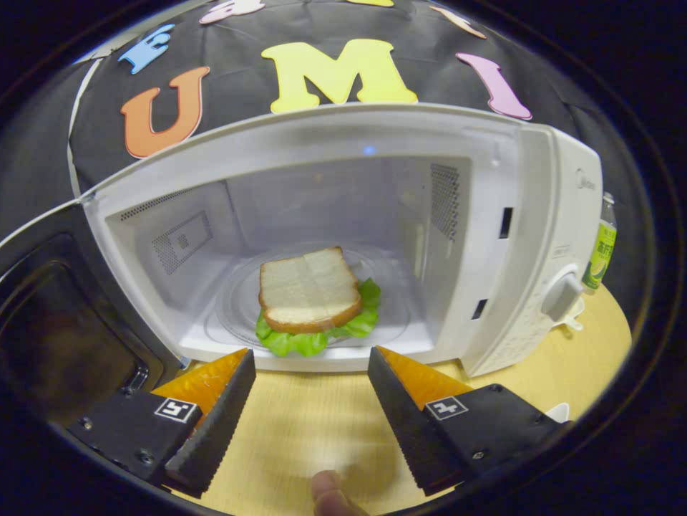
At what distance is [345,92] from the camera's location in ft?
1.34

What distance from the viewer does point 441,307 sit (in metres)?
0.18

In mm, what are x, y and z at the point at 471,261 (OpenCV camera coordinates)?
(90, 2, 143)

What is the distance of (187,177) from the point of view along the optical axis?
0.349 feet

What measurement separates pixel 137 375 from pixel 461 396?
0.28 m

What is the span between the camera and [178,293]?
8.66 inches

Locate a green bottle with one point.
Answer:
(601, 248)

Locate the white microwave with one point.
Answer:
(550, 214)

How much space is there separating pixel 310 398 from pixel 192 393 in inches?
6.20

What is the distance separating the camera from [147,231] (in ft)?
0.57

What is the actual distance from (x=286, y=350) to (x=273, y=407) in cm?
8.1

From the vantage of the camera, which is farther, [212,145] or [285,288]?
[285,288]

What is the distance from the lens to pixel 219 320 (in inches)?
9.62

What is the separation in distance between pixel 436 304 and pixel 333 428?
16.3cm

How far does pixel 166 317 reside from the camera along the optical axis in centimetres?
19.0

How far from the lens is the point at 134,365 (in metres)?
0.14

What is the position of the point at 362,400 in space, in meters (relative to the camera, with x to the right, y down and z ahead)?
(0.026, 0.160, 0.189)

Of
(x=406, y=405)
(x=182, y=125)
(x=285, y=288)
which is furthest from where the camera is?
(x=182, y=125)
